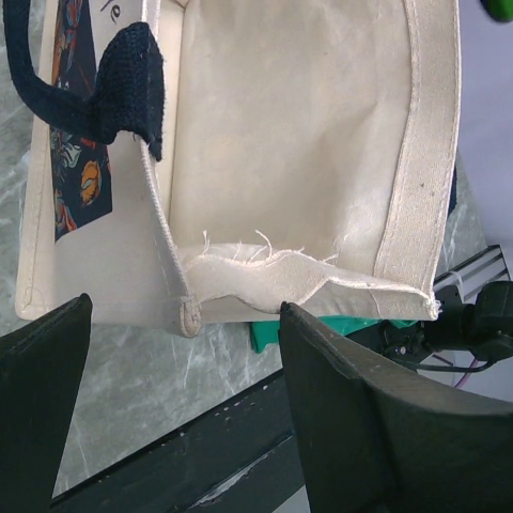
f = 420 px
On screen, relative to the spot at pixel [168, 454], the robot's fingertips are higher.
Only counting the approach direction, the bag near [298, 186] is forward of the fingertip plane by 14.1 cm.
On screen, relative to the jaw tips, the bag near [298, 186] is higher.
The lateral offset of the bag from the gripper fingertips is 7.1 cm to the right.
